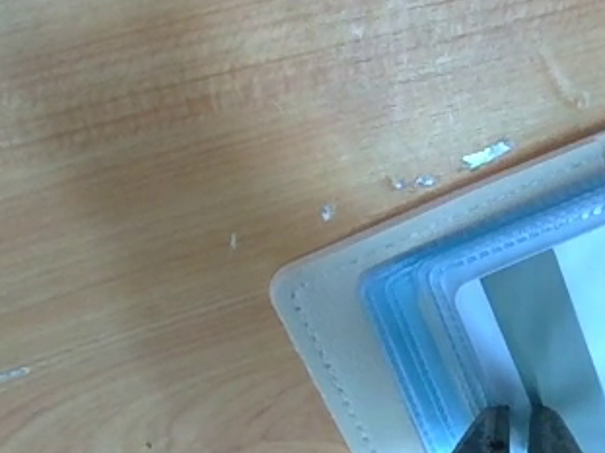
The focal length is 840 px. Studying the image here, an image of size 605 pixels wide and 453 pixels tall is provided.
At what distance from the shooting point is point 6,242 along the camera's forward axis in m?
0.128

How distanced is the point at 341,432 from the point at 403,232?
1.54 inches

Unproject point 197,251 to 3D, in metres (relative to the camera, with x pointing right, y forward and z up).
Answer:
(-0.015, 0.132, -0.004)

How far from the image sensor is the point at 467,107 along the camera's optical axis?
130 mm

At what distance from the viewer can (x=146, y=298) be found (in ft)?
0.439

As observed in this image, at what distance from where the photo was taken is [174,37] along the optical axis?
0.121m

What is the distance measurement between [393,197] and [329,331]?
0.025 m

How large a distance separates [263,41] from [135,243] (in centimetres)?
3.4

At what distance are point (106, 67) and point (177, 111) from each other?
0.033ft

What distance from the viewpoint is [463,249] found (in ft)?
0.440

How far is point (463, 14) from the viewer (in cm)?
12.5

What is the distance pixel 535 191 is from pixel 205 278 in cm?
5.4

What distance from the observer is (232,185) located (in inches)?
5.09

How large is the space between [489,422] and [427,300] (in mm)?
22

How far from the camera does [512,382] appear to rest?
0.139 m

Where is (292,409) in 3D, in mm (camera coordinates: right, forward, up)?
(-2, 146, -31)

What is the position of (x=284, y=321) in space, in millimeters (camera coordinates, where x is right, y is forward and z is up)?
(-2, 139, -15)

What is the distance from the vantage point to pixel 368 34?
124 mm
